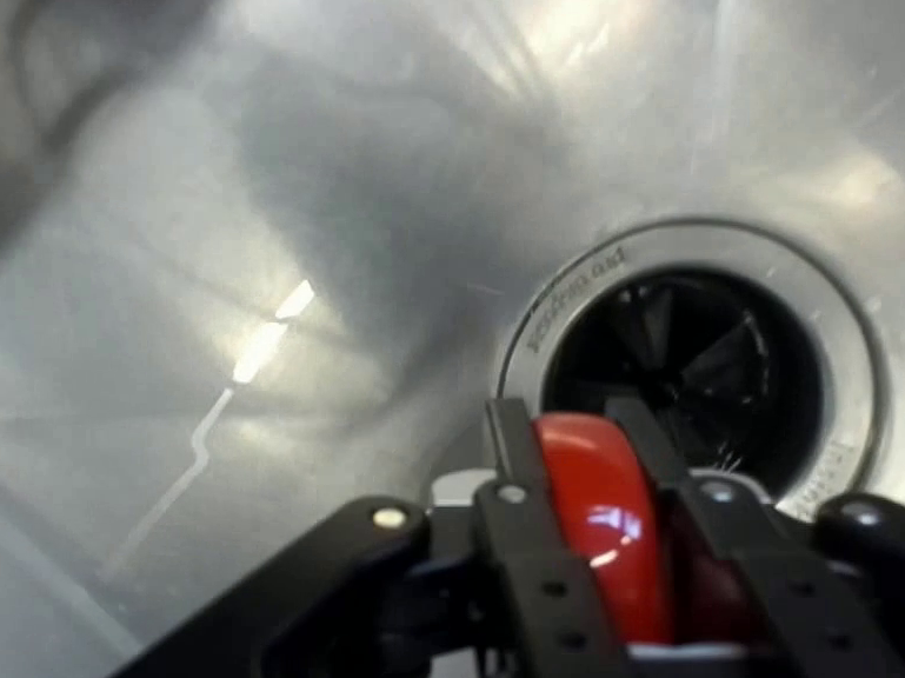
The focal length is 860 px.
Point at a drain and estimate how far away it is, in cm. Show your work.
Location: (696, 321)
Opposite edges: (553, 282), (876, 414)
Size in the image = √((876 − 553)² + (414 − 282)²) = 349 px
True size ≈ 11.0 cm
Distance from the camera = focal length × true size / size in the image = 860 × 11.0 / 349 = 27.1 cm
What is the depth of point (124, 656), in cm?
28.8
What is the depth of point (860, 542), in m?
0.116
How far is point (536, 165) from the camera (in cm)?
25.4
